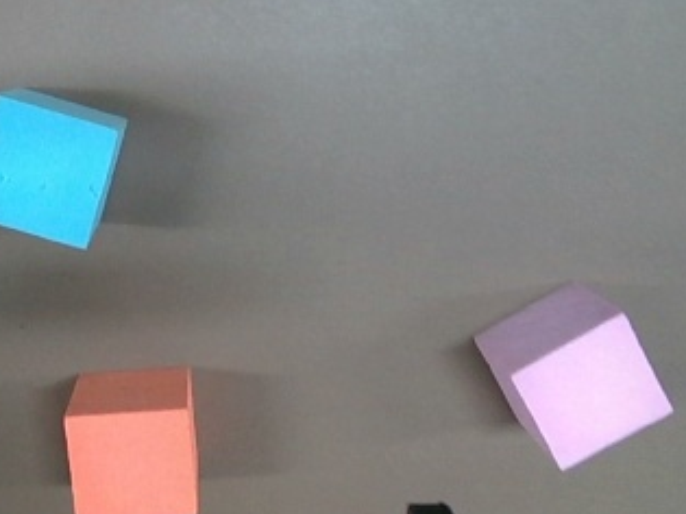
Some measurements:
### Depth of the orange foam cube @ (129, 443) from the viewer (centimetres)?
Depth: 41.1 centimetres.

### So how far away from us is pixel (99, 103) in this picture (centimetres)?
Around 42.3 centimetres.

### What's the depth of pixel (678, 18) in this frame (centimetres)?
Pixel (678, 18) sits about 45.6 centimetres away.

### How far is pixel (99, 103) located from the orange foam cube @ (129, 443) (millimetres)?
Roughly 174 millimetres in a straight line.

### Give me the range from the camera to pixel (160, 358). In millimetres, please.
Estimated at 463 millimetres.

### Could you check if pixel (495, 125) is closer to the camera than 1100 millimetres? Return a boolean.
True

